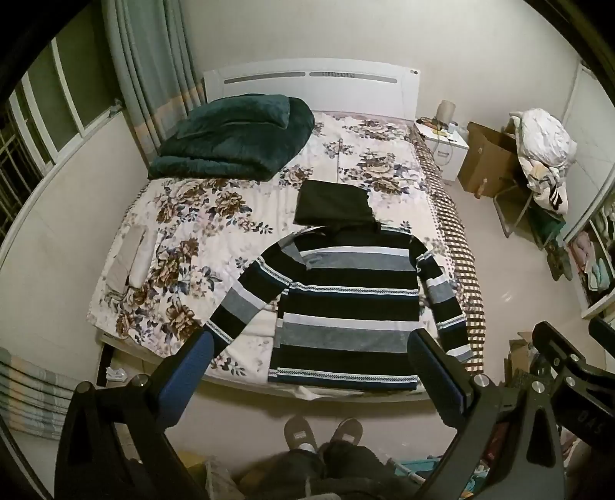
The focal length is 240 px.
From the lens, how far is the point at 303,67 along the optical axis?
1388 millimetres

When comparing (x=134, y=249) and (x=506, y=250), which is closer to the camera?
(x=134, y=249)

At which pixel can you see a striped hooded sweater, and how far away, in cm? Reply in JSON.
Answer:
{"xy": [346, 303], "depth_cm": 73.3}

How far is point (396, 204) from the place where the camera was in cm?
99.0

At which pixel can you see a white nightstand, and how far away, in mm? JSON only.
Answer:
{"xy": [446, 146], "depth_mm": 1484}

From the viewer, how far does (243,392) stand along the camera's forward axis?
96.8 cm

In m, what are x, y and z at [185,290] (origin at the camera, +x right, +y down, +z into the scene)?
(-0.455, 0.109, 0.774)

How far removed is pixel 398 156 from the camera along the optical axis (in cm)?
122.3

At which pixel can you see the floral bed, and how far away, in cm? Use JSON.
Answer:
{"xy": [180, 246], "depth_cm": 88.0}

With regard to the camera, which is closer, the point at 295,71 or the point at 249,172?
the point at 249,172

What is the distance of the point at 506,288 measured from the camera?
1.265 metres

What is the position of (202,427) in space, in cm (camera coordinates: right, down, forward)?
(-52.9, 82.7, 86.1)

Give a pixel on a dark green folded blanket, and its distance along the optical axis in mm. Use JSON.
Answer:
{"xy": [234, 139], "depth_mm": 1067}

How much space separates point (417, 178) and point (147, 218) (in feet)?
4.662

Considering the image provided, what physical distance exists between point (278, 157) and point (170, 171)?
2.154ft

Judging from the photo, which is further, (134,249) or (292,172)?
(292,172)

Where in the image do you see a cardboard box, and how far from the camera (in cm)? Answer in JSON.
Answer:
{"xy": [488, 162], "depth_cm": 144.8}

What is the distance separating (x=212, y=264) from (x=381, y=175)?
3.000 ft

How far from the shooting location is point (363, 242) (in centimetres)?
85.0

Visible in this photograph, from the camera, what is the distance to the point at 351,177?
1105mm

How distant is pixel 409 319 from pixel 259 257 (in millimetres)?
552

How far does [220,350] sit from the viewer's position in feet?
2.231
